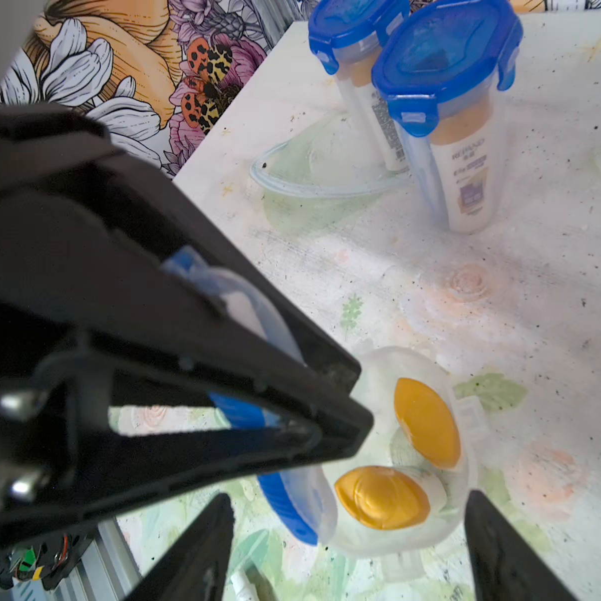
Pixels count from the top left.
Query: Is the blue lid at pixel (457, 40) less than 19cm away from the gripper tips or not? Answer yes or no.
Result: no
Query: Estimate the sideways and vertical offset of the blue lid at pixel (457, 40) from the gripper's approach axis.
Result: right 6.5cm, up 13.5cm
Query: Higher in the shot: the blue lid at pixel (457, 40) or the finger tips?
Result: the blue lid at pixel (457, 40)
